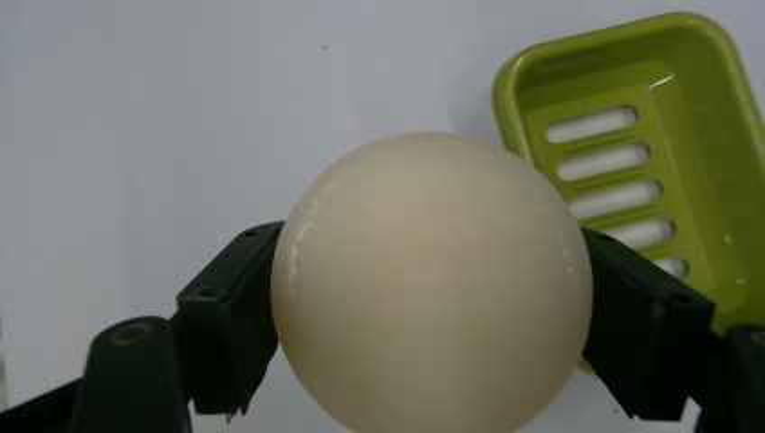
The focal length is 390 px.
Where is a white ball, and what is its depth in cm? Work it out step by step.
Pixel: (432, 280)
Edge pixels: (273, 283), (590, 283)
Size in the image = 590 - 273 = 317 px
Actual size: about 6.2 cm
Depth = focal length * actual size / size in the image = 390 * 6.2 / 317 = 7.6 cm
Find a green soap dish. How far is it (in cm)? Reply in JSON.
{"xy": [625, 107], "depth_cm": 17.2}
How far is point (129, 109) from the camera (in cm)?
18.8
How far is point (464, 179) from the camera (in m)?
0.073
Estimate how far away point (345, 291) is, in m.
0.073
